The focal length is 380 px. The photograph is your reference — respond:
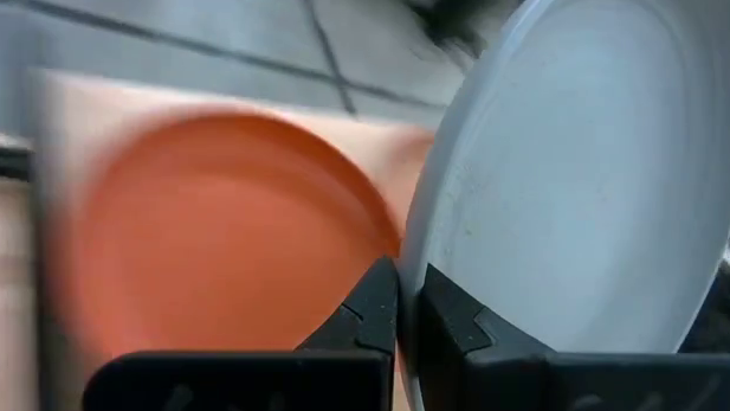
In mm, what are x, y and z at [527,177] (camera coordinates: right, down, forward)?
(58, -10, 135)

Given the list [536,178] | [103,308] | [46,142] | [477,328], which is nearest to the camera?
[477,328]

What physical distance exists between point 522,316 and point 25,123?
17.34 inches

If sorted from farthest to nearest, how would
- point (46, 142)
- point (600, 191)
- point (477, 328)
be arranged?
point (46, 142) > point (600, 191) > point (477, 328)

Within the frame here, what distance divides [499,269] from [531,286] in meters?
0.022

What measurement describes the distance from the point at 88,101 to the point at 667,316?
492 millimetres

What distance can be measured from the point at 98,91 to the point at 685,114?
477mm

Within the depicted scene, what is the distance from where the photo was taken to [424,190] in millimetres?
90

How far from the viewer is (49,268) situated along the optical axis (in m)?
0.311

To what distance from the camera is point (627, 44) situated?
13.8 centimetres

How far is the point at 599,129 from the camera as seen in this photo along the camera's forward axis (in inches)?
5.79

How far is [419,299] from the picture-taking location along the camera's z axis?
0.082m

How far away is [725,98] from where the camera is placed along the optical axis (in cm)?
16.8

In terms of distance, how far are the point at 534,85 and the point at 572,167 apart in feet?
0.139

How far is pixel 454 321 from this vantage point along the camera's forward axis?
6.7cm

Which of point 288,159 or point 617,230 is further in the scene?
point 288,159

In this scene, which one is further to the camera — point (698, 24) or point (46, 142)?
point (46, 142)

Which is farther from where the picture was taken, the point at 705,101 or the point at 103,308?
the point at 103,308

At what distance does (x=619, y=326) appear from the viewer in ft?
0.575

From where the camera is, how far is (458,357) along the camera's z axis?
6.0 cm

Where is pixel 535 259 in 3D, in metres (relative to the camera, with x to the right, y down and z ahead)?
(0.067, 0.021, 0.148)

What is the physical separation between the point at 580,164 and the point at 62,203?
1.287ft

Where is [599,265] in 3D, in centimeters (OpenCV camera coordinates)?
(10.6, 2.7, 17.0)
